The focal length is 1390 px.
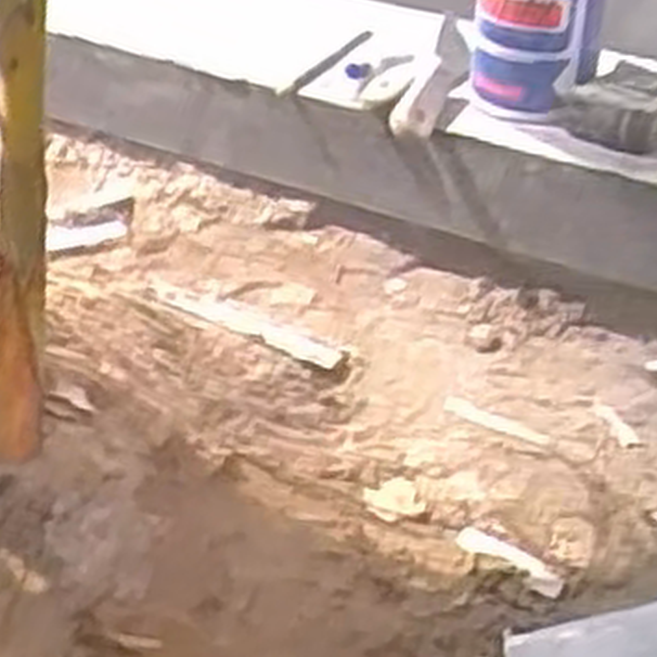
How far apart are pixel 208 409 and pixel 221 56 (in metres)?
0.638

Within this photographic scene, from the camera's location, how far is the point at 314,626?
85.0cm

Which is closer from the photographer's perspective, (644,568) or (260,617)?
(260,617)

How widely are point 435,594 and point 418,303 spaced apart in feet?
1.142

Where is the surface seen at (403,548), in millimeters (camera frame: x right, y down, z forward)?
(52, 152, 950)

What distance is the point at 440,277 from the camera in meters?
1.219

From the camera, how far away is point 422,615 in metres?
0.899

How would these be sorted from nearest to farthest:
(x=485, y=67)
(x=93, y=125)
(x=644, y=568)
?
(x=644, y=568) < (x=485, y=67) < (x=93, y=125)

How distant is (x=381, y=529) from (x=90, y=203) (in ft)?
1.801

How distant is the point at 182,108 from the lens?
4.311 feet

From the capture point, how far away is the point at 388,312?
1.203 meters

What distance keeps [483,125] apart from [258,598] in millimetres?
505

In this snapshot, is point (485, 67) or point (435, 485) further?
point (485, 67)

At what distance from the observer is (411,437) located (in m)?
1.074

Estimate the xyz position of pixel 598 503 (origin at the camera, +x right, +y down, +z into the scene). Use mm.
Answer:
(192, 125, 993)

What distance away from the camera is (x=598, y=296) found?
1.168 m

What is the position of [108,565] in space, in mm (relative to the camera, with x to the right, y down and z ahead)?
(-120, 130, 748)

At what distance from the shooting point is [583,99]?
1136mm

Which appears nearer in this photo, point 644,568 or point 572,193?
point 644,568

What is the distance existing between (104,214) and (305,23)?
0.319 metres

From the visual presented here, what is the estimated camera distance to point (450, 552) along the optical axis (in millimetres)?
954

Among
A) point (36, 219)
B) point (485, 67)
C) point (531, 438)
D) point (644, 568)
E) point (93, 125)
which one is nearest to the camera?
point (36, 219)

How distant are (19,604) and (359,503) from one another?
325 millimetres
